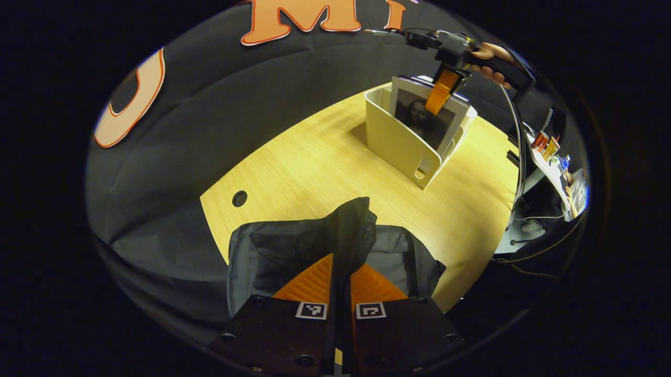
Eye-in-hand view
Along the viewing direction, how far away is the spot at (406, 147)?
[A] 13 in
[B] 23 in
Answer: A
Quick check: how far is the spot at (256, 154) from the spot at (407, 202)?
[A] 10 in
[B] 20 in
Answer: B
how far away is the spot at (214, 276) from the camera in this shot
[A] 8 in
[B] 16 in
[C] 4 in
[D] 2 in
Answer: B
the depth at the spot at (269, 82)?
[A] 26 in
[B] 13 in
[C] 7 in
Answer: B
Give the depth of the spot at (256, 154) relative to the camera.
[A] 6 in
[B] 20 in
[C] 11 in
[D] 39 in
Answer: B
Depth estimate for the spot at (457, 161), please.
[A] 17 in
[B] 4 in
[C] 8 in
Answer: A
